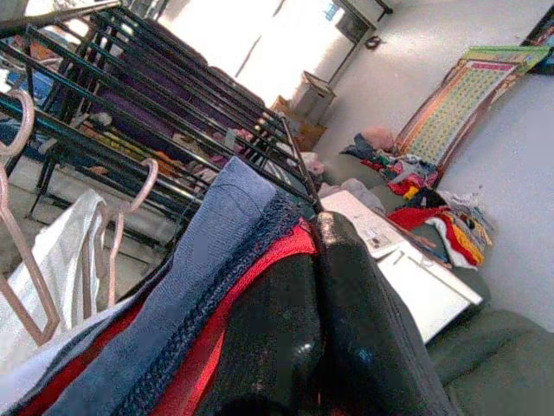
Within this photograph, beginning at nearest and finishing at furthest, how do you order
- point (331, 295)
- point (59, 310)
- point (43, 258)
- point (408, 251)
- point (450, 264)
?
point (331, 295), point (59, 310), point (43, 258), point (408, 251), point (450, 264)

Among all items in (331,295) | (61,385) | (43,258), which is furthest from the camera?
(43,258)

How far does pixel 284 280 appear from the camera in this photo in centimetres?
6.6

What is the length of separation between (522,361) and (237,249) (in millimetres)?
1066

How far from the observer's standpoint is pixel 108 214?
0.450m

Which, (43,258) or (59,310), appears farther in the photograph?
(43,258)

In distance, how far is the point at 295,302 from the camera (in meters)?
0.061

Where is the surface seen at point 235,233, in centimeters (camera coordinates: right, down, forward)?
(-0.9, 0.6, 7.4)

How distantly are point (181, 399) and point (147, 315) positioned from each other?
0.019 meters

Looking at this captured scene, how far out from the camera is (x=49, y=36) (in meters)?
0.475

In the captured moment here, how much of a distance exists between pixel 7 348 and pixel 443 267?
0.900 metres

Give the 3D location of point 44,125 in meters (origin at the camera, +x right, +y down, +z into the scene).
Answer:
(-0.208, -0.071, 0.311)

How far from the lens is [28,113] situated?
297mm

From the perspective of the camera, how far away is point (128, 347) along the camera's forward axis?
7.6 cm

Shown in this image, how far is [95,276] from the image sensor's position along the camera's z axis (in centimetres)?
40.8

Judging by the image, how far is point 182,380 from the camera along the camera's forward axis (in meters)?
0.074

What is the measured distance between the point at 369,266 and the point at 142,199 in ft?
0.968

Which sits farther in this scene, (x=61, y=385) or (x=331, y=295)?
(x=61, y=385)

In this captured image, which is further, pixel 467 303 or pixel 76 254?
pixel 467 303

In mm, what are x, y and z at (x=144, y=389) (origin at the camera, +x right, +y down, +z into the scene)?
(-28, 39, 73)

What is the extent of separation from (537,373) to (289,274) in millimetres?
1051

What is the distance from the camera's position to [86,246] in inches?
17.52

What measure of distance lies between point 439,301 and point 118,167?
85.6 cm
